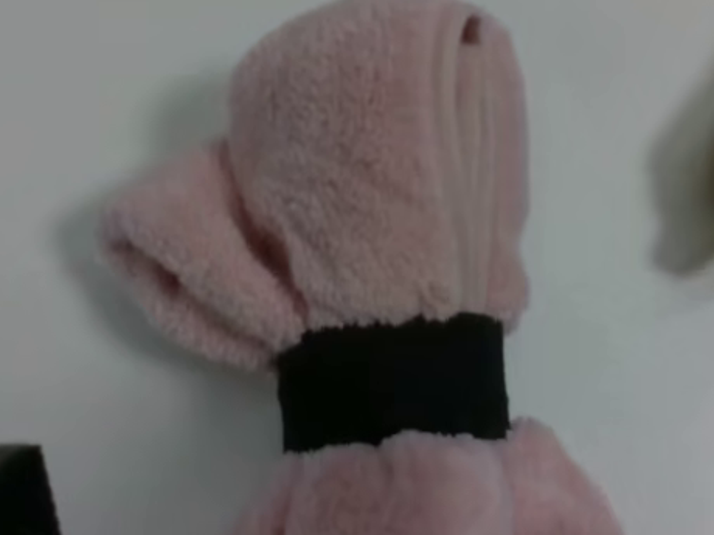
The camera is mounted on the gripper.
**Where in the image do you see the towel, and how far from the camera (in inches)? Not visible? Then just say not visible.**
(381, 264), 7.9 inches

